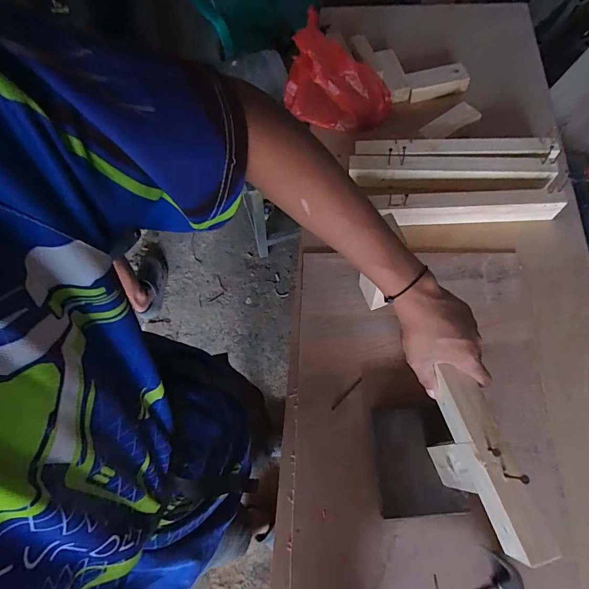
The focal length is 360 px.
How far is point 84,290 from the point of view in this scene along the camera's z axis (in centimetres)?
25.2

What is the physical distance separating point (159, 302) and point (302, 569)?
1.392m

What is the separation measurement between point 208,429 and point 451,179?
2.228 feet

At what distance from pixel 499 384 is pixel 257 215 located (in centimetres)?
109.0

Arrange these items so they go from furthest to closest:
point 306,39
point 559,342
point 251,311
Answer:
point 251,311 → point 306,39 → point 559,342

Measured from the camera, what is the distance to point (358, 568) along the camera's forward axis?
1.736ft

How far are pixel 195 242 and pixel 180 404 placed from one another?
4.927ft

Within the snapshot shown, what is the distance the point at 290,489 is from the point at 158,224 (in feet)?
1.557

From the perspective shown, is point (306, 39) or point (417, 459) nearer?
point (417, 459)

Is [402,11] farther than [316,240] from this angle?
Yes

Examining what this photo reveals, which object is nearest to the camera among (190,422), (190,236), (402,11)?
(190,422)

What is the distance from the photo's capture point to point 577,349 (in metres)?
0.618

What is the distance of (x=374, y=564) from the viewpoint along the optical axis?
1.729 feet

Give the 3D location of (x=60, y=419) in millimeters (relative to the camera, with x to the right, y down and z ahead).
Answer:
(-138, 75, 222)

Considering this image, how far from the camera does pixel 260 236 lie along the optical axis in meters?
1.588

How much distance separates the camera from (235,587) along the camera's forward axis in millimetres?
1203

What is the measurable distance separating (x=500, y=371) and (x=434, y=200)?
1.154 ft

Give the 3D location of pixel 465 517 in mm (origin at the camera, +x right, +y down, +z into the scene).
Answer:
(260, 339, 510)

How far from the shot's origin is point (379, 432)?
587 millimetres

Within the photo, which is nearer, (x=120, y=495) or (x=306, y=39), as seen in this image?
(x=120, y=495)

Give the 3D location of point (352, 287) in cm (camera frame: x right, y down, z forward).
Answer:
(11.9, -1.1, 71.9)

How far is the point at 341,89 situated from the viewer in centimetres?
82.1

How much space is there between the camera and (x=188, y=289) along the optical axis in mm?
1732
